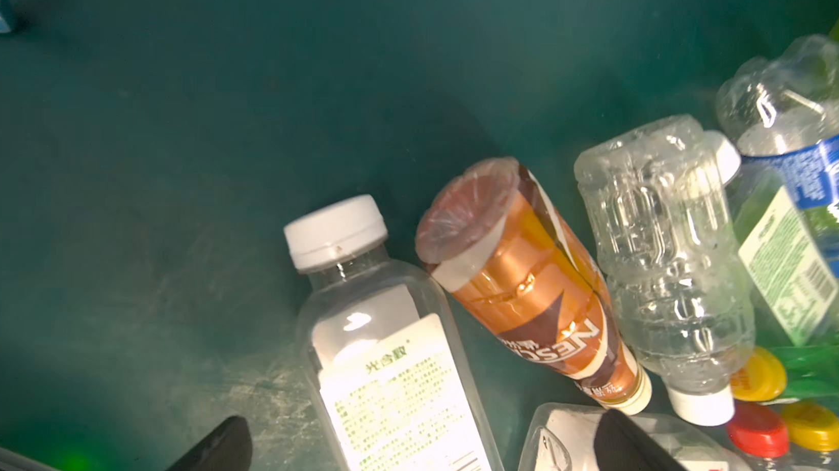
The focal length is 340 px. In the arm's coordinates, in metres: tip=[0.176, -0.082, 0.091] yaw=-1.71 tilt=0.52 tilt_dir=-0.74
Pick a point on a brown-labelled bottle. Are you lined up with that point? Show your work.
Brown-labelled bottle: pixel (534, 287)
Where the gripper would land: (380, 356)
Error right in the image ≈ 0.059 m
Error up in the image ≈ 0.026 m
Image right, in the arm's axes = (cos(yaw), sin(yaw)) = (cos(-1.71), sin(-1.71)) = (-0.139, -0.990)
Image up, in the arm's axes = (-sin(yaw), cos(yaw)) = (0.990, -0.139)
Move = error right · image right + error up · image up = 0.059 · (-0.139, -0.990) + 0.026 · (0.990, -0.139) = (0.018, -0.062) m
Target = tip + move = (0.176, -0.082) + (0.018, -0.062) = (0.194, -0.144) m
Length of the move = √(0.018² + (-0.062)²) = 0.065 m
Lined up (within 0.02 m)? 0.065 ≥ 0.02, so no
